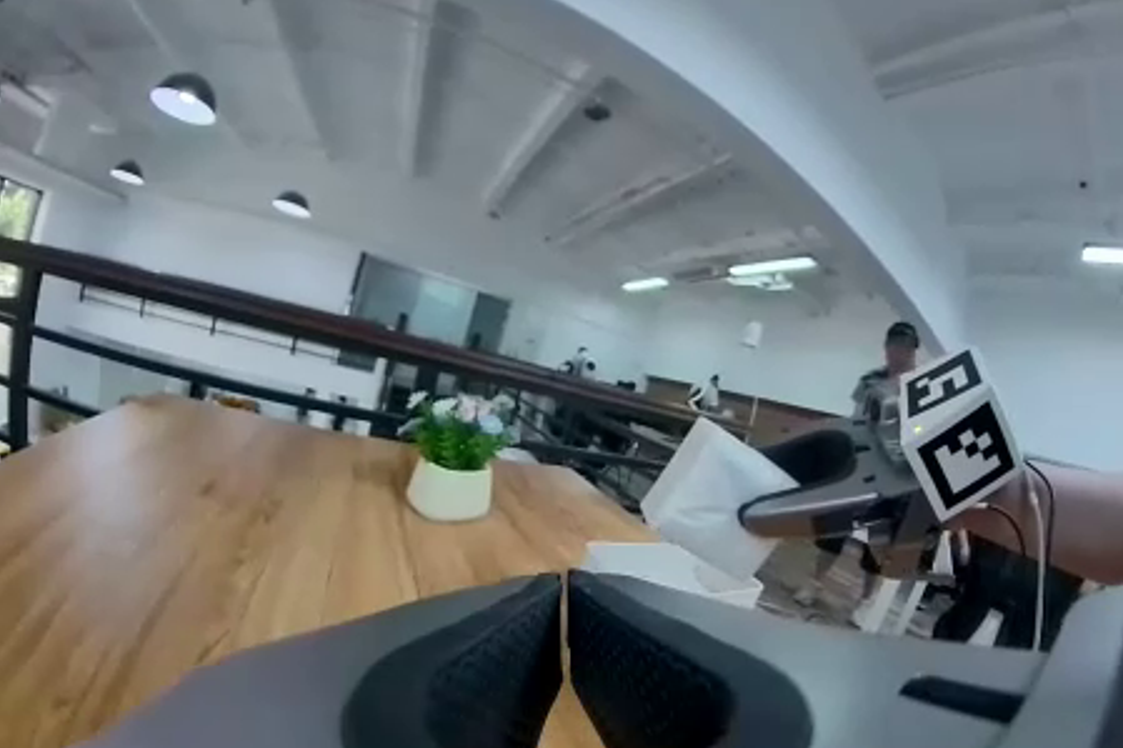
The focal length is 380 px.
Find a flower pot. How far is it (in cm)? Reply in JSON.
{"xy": [443, 494], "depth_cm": 53.0}
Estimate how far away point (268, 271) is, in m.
5.472
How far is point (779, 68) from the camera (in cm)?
137.2
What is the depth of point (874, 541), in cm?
21.0
